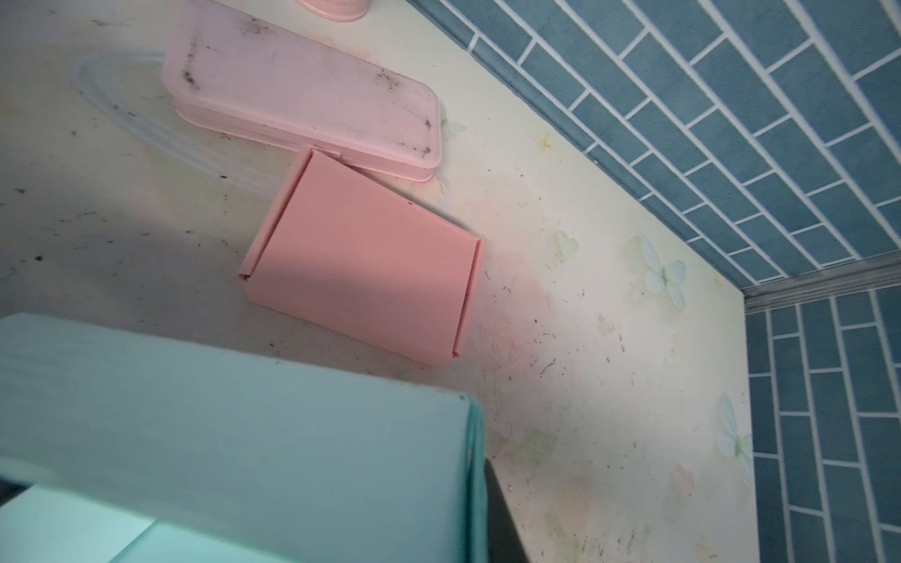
1. Suppose the arm on whichever side of the frame is closer handles the pink pencil case at x=301, y=97. Is that the right-side arm? Answer in JSON.
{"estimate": "no"}
2. Which way, right or left, should the robot turn its wrist to bring the pink pencil case at x=301, y=97 to the middle of the picture? Answer in JSON.
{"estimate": "left"}
